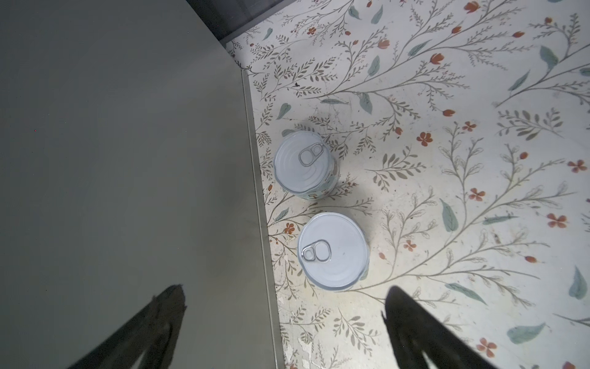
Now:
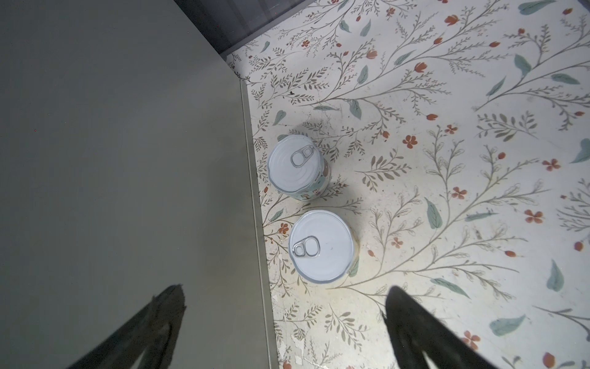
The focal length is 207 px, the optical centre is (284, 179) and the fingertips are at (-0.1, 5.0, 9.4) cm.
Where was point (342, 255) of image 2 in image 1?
[355, 261]
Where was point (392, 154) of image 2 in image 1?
[406, 152]
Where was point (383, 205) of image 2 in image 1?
[396, 206]
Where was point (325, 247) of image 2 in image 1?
[337, 252]
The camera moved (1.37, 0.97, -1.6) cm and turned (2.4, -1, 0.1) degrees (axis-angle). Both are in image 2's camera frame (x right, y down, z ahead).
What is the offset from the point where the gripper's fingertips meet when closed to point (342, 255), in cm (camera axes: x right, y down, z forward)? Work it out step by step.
In image 1: (355, 261)
Lens distortion: small
Corrected for the turn = (355, 261) rotated by (-2.4, 1, -0.1) degrees = (361, 272)
Parallax in x = 361 - 342 = 19 px
Pixels from centre = 361 - 284 = 77 px
Depth = (focal length · move right - pixels from centre · move ahead) / parallax = (207 · 1.37 - 77 · (-1.6)) / 19 = (283.59 - (-123.2)) / 19 = 406.79 / 19 = 21.4 cm
Right of the camera ≈ 6.0 cm
Down from the camera ≈ 7.3 cm
Offset = (right, down, depth) - fingertips = (6.0, 7.3, 21.4) - (-0.1, 5.0, 9.4) = (6.1, 2.3, 12.0) cm
Between the fingers? no
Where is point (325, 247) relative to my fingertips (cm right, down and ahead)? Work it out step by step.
In image 1: (337, 252)
Lens distortion: small
Corrected for the turn = (337, 252) rotated by (-2.4, 1, -0.1) degrees = (342, 262)
Parallax in x = 342 - 325 = 17 px
Pixels from centre = 342 - 284 = 58 px
Depth = (focal length · move right - pixels from centre · move ahead) / parallax = (207 · 1.37 - 58 · (-1.6)) / 17 = (283.59 - (-92.8)) / 17 = 376.39 / 17 = 22.1 cm
Right of the camera ≈ 4.5 cm
Down from the camera ≈ 6.8 cm
Offset = (right, down, depth) - fingertips = (4.5, 6.8, 22.1) - (-0.1, 5.0, 9.4) = (4.6, 1.8, 12.7) cm
Between the fingers? no
